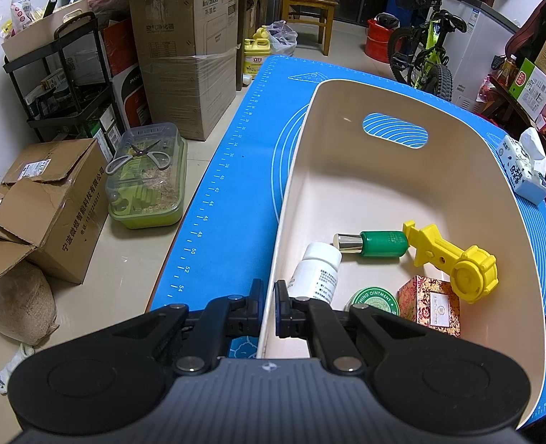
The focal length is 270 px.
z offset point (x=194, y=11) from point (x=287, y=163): 9.8 in.
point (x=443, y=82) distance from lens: 22.3 in.
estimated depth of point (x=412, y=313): 7.6 in.
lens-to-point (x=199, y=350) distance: 2.5 in.
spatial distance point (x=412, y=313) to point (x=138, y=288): 27.1 in.
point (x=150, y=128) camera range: 30.9 in.
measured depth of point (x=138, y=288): 26.0 in.
